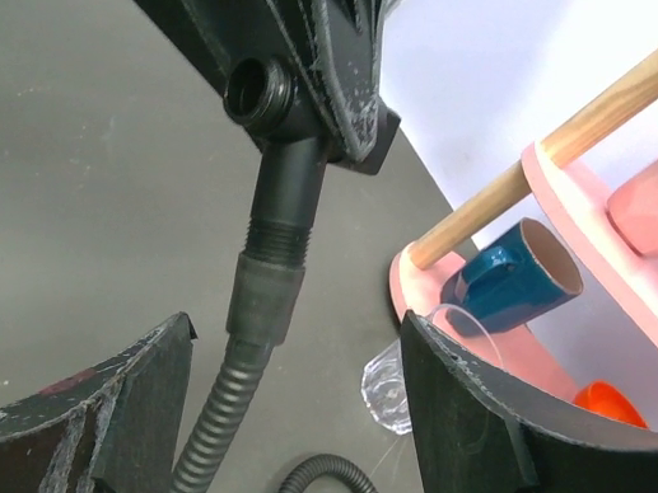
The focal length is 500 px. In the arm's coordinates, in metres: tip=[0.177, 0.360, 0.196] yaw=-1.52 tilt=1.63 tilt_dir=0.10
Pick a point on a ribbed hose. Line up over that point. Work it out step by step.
Ribbed hose: pixel (215, 428)
Going straight down, the gripper lands at: (283, 337)
Error right in the picture ≈ -0.007 m
Error up in the picture ≈ -0.022 m
Picture right, in the arm's axes = (cos(yaw), sin(yaw)) = (cos(-1.52), sin(-1.52)) = (0.051, -0.999)
Picture up, in the arm's axes = (-sin(yaw), cos(yaw)) = (0.999, 0.051)
Move = error right × picture right + error up × picture up = -0.007 × (0.051, -0.999) + (-0.022) × (0.999, 0.051) = (-0.022, 0.006) m
New position = tip + move = (0.177, 0.360) + (-0.022, 0.006) = (0.155, 0.366) m
Length of the move = √((-0.022)² + 0.006²) = 0.023 m
Lined up already (within 0.02 m)? 0.023 ≥ 0.02, so no
